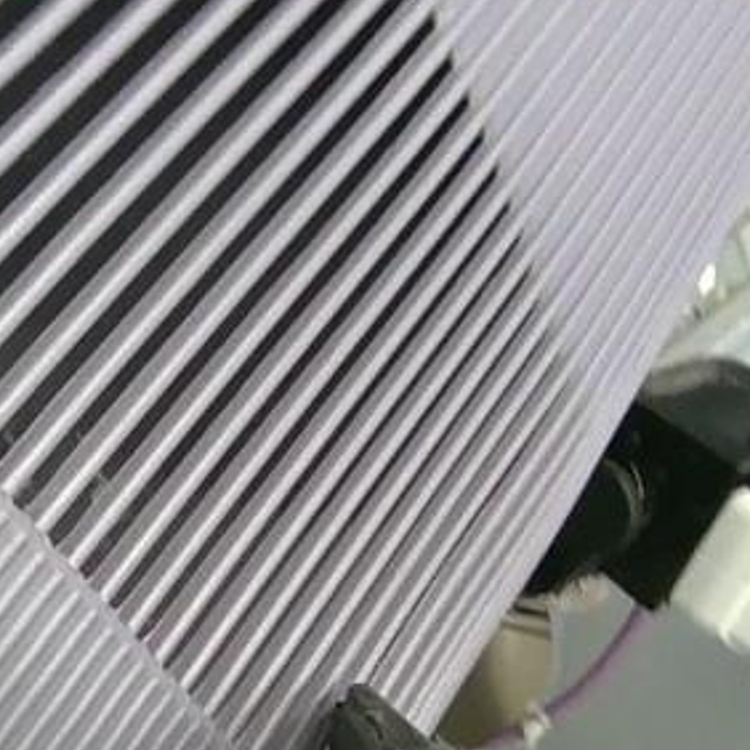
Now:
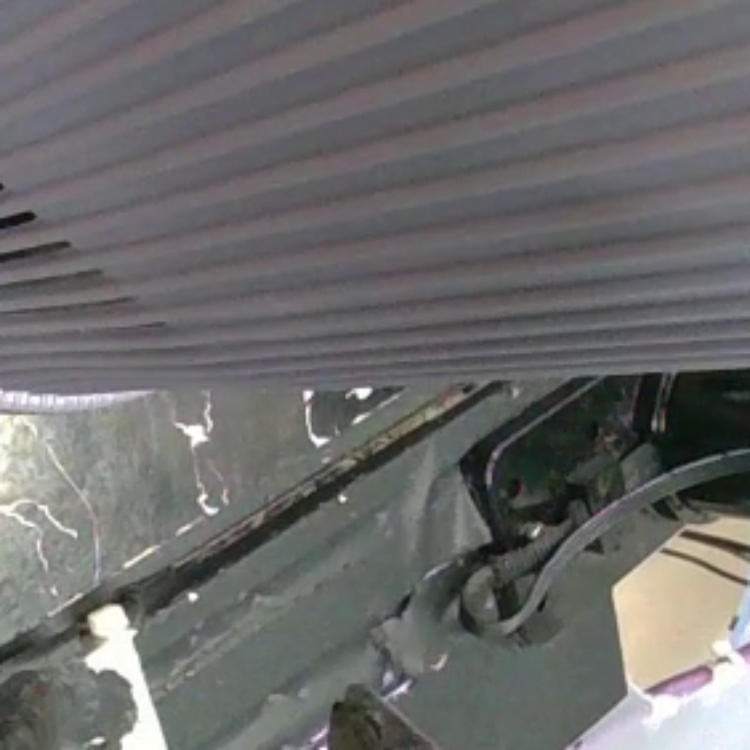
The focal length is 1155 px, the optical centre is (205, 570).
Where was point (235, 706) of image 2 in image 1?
out of view
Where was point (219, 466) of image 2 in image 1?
hidden
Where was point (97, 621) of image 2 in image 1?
out of view
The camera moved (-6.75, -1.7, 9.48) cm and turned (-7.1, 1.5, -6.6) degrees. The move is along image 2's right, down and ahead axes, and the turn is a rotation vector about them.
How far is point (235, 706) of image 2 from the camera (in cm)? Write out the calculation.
Match in image 1: out of view, so can't triangulate
Estimated depth: about 30.5 cm
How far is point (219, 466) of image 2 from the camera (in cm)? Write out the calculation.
Match in image 1: hidden, so can't triangulate
Estimated depth: about 28.8 cm
